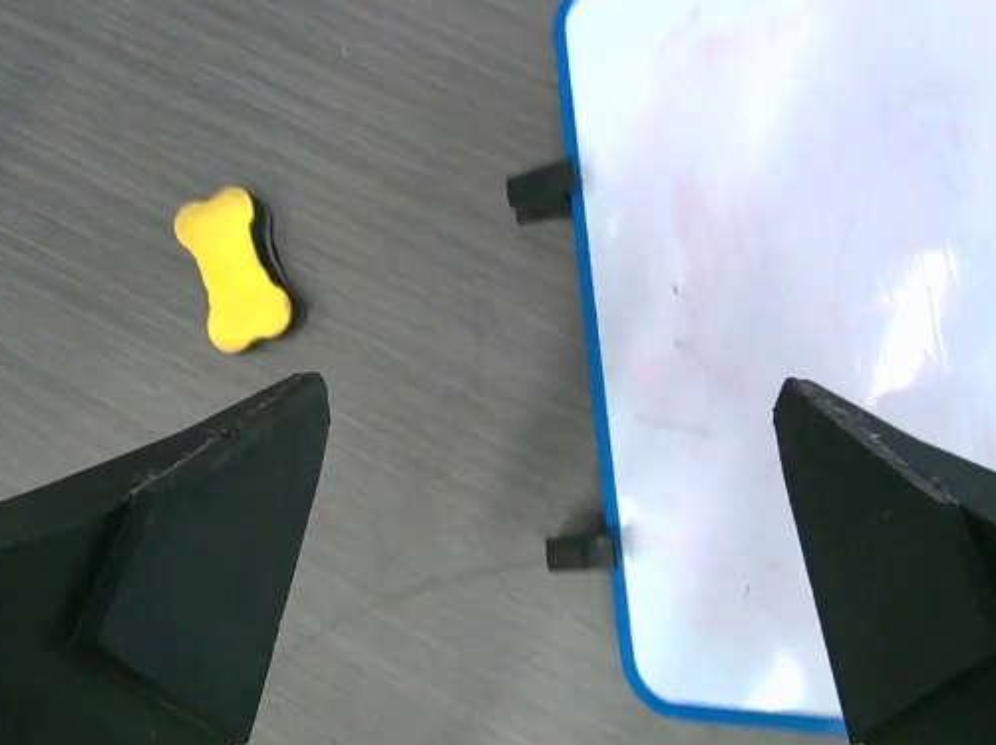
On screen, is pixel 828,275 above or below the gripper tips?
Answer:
above
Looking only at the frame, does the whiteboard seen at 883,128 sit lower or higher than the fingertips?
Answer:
higher
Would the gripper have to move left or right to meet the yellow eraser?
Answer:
left
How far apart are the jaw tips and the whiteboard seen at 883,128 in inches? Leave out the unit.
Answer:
6.9
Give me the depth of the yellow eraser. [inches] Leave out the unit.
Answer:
13.6
